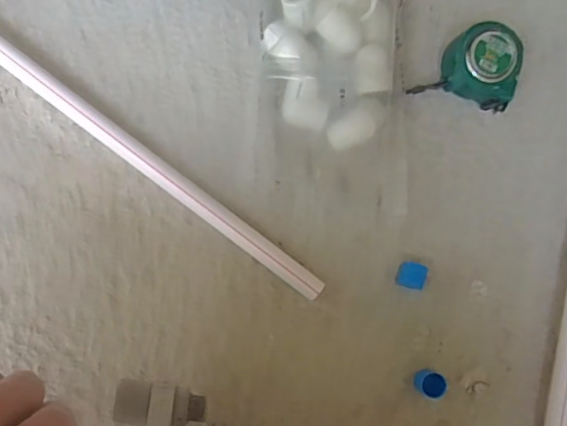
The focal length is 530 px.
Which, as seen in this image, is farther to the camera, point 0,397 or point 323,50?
point 323,50

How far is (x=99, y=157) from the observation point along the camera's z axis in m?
0.485

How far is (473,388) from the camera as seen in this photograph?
49.5 cm

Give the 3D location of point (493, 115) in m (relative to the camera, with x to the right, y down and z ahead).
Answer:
(0.193, -0.087, 0.536)

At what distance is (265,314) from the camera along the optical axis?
1.578 feet

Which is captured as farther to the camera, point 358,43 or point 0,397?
point 358,43

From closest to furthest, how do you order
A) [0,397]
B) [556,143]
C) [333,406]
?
[0,397], [333,406], [556,143]

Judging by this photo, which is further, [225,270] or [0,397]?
[225,270]

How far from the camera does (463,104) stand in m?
0.539

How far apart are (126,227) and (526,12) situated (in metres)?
0.442

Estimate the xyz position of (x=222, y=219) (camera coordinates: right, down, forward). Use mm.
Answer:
(-58, 8, 489)

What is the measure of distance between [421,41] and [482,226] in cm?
18.5

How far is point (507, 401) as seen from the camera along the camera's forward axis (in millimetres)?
494

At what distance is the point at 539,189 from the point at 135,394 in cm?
41.1

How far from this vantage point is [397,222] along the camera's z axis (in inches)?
19.86

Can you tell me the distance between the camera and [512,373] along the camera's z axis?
49.9 cm

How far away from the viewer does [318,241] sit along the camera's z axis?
1.637 feet

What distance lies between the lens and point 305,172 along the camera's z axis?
50.1cm

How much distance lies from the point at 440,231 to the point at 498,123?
0.382ft

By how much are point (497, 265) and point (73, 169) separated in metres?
0.402

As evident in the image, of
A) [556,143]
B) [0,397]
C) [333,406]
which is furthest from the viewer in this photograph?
[556,143]

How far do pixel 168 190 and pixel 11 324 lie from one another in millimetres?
186

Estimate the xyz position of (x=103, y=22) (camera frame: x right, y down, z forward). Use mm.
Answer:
(-172, -177, 512)
